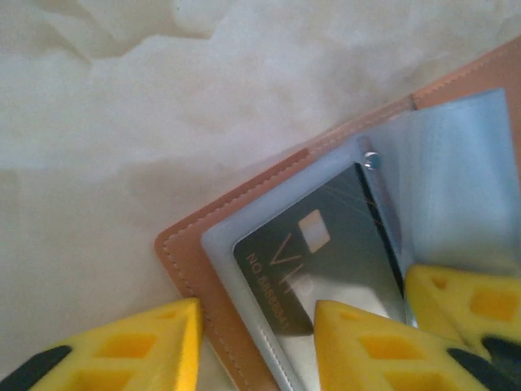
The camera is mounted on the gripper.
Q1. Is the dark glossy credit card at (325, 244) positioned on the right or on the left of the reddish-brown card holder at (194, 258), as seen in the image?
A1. Right

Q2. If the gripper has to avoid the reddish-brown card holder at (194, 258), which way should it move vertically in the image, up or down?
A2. Down

